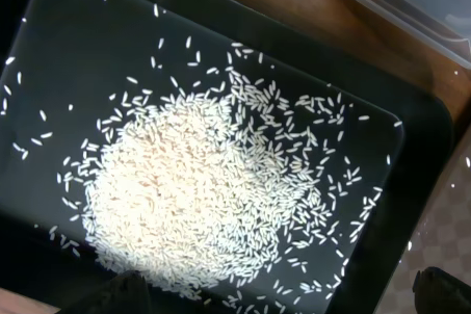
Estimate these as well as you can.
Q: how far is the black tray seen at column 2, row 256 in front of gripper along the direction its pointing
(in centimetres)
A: About 8.3 cm
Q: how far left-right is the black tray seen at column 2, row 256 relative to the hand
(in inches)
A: Left: 6.4 in
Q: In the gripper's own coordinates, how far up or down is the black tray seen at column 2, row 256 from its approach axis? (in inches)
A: Down: 2.4 in
